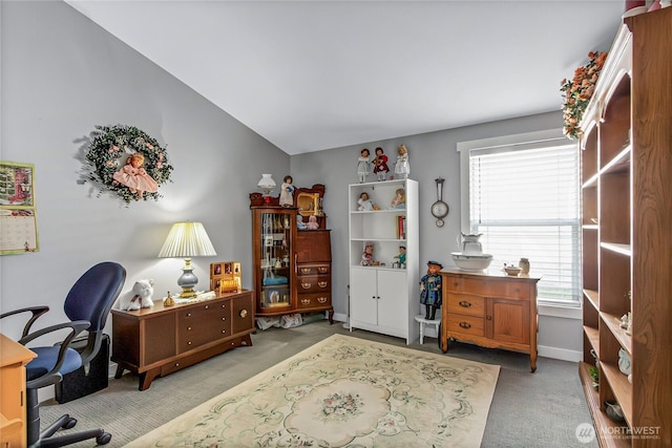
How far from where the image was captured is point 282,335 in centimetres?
389

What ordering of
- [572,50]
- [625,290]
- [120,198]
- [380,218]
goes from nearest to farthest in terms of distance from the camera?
1. [625,290]
2. [572,50]
3. [120,198]
4. [380,218]

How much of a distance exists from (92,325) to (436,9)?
2975mm

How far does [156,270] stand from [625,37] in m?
3.70

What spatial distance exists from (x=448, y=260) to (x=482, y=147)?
1.28 metres

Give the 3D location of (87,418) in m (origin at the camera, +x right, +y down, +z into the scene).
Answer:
(-1.67, 1.31, 2.21)

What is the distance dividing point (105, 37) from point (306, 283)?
3.21 metres

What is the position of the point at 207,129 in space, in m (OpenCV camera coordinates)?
(-1.46, -1.07, 3.73)

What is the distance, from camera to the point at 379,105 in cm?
339

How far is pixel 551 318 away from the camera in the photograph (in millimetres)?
3174

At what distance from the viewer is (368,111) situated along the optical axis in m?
3.53

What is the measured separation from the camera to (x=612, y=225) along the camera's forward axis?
2.01 m

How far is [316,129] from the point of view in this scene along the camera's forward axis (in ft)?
13.4

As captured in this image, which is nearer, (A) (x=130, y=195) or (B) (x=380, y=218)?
(A) (x=130, y=195)

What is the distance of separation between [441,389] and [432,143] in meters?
2.60

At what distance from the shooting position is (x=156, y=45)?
2.99 metres

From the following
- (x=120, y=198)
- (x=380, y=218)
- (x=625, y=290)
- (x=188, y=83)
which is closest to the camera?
(x=625, y=290)

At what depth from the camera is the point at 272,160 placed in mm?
4602

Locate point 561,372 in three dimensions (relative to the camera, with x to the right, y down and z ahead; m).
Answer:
(1.95, 1.29, 2.84)

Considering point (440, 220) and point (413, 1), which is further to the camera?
point (440, 220)

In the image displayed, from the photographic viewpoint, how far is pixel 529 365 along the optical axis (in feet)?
9.77

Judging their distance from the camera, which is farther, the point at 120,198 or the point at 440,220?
the point at 440,220

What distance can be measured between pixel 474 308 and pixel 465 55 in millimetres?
2241
